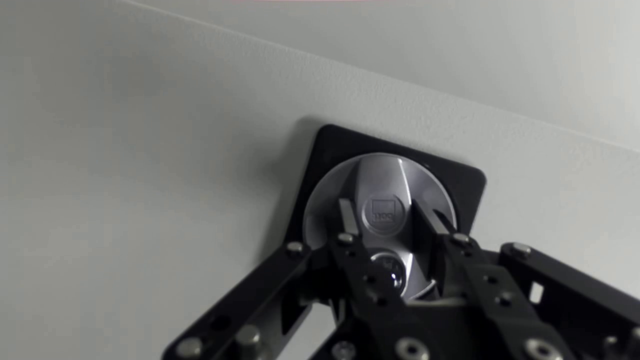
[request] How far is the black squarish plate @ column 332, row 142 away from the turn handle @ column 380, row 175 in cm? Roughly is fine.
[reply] My estimate is 3 centimetres.
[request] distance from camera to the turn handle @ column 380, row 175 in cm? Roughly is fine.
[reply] Maybe 17 centimetres.
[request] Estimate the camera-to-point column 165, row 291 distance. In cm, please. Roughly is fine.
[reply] Estimated at 20 centimetres.
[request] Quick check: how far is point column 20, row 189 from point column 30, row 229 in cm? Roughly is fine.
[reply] Around 2 centimetres, point to point.
